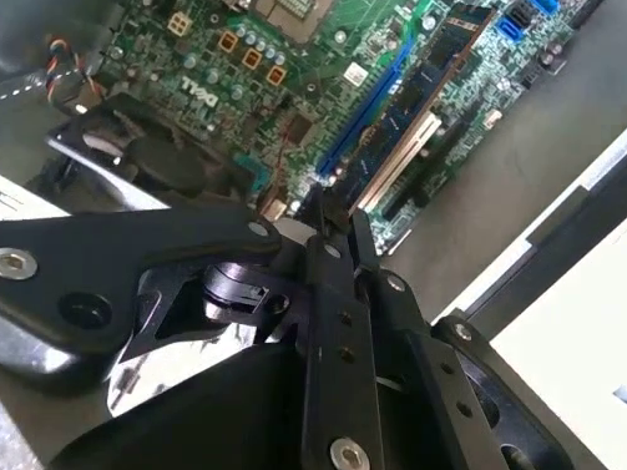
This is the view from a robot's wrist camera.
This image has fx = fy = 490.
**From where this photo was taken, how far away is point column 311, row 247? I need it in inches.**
around 4.9 in

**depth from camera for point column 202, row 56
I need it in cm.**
around 32.9 cm

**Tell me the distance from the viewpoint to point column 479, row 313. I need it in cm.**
around 23.0 cm

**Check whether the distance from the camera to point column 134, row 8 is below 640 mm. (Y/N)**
Y

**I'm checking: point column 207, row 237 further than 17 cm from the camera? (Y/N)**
N

